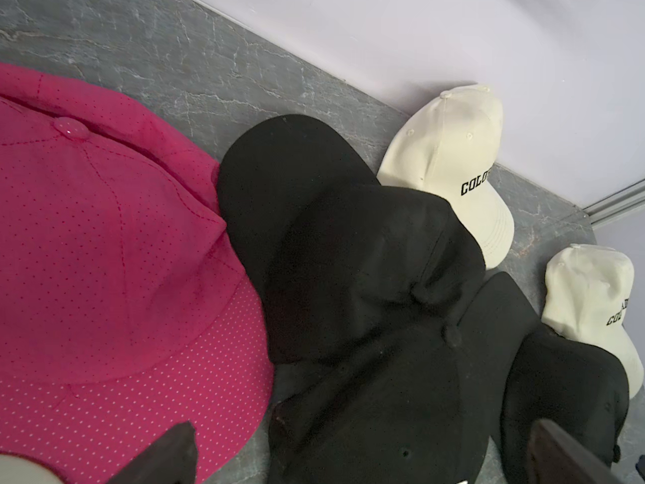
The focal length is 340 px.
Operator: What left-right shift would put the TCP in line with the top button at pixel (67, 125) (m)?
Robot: 0.162 to the left
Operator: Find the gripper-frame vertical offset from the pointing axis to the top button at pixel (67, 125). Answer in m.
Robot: 0.061 up
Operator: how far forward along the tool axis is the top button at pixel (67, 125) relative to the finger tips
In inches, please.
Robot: 5.4
